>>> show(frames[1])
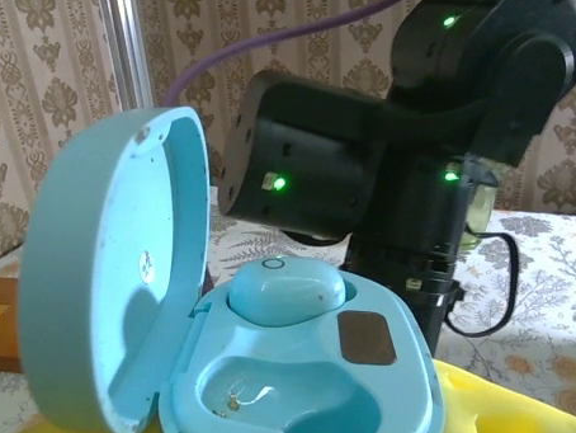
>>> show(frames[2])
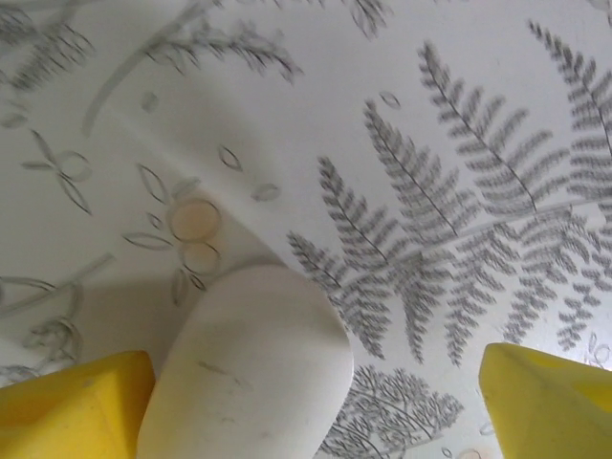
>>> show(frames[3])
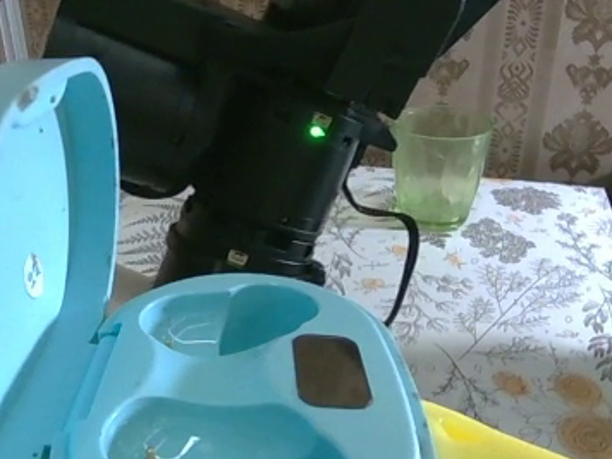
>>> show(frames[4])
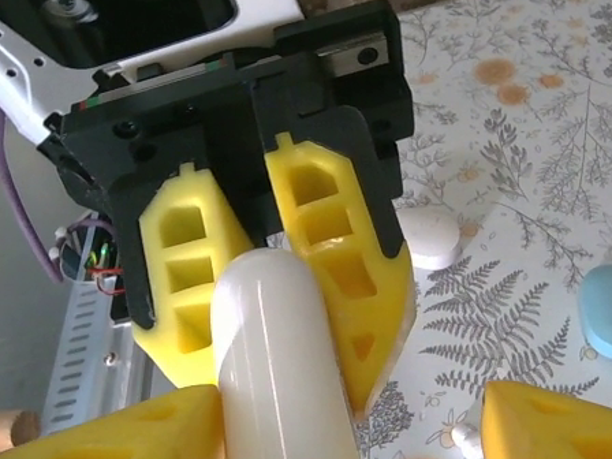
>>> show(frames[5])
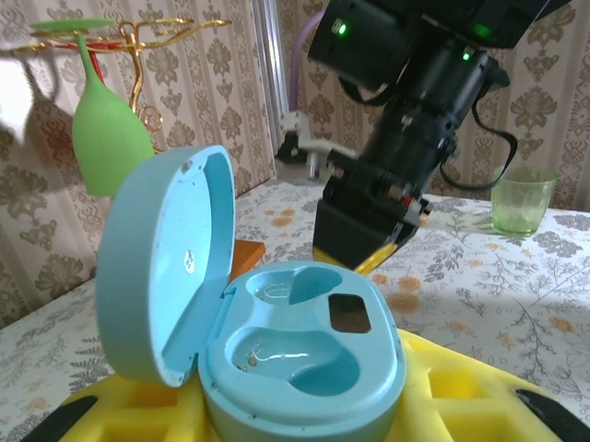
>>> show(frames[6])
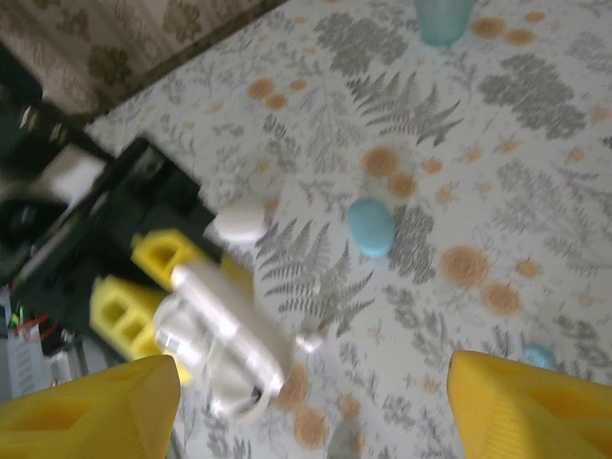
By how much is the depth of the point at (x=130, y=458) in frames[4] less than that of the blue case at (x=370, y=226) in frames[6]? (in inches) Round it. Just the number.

11

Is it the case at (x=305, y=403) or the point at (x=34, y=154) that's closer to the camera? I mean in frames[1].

case at (x=305, y=403)

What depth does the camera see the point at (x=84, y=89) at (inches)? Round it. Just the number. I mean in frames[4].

15

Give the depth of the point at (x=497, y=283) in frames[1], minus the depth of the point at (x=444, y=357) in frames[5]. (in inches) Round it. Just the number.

17

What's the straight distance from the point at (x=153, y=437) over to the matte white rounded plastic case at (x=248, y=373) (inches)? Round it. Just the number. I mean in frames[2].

1

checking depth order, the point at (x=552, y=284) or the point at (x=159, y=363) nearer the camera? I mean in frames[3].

point at (x=159, y=363)

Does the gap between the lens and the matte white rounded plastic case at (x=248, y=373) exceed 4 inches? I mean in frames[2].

No

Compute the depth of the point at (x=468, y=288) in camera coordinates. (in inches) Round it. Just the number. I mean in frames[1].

20

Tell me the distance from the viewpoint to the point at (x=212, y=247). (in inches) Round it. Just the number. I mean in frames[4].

5

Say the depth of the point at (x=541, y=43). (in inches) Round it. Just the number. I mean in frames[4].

20

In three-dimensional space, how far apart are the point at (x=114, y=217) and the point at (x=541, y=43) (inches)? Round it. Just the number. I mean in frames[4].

20

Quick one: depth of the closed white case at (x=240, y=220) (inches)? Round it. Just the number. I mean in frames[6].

16

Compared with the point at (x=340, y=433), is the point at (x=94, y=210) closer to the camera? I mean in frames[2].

Yes

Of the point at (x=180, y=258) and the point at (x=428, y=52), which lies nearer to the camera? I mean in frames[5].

point at (x=180, y=258)

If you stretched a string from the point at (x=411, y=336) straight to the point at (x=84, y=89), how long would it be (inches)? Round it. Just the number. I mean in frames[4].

11

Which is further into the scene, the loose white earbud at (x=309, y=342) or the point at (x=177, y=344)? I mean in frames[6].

loose white earbud at (x=309, y=342)

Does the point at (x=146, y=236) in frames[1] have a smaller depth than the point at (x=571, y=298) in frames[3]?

Yes

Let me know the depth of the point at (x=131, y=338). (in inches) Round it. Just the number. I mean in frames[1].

3

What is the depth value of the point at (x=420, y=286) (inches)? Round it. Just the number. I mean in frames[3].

21

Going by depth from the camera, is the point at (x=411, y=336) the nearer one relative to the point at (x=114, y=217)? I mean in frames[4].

No

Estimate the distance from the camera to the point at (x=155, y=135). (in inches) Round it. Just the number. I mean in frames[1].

3

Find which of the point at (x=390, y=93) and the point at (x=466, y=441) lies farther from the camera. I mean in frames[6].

point at (x=390, y=93)

